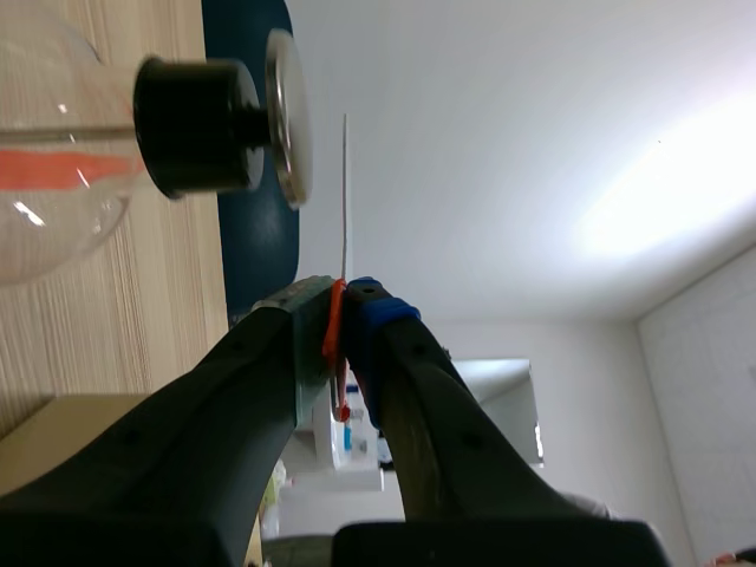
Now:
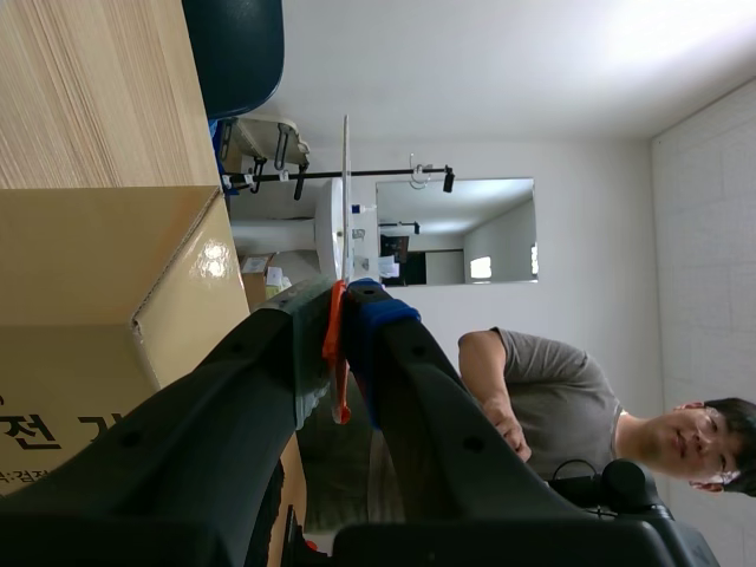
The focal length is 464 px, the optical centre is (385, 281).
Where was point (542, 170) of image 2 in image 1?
[537, 350]
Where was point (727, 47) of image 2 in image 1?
[685, 245]
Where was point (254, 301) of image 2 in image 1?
hidden
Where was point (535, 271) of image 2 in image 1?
[541, 453]
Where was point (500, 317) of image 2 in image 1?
hidden
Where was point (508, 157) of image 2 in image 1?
[503, 338]
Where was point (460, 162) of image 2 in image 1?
[457, 342]
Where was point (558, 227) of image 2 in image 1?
[558, 407]
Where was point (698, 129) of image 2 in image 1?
[678, 312]
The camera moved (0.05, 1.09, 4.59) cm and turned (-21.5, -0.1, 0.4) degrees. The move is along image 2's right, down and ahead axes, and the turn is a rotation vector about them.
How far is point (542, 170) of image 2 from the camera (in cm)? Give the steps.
Match in image 1: (537, 350)
Lens distortion: small
Without the rotation = (537, 350) rotated by (21.5, 0.1, -0.4) degrees = (540, 172)
Parallax in x = 540 - 542 = -2 px, too small to triangulate
Depth by eye: about 262.5 cm
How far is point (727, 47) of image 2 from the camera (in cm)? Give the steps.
Match in image 1: (685, 245)
Lens distortion: small
Without the rotation = (685, 245) rotated by (21.5, 0.1, -0.4) degrees = (718, 53)
Parallax in x = 718 - 727 = -9 px, too small to triangulate
Depth by eye: about 168.7 cm
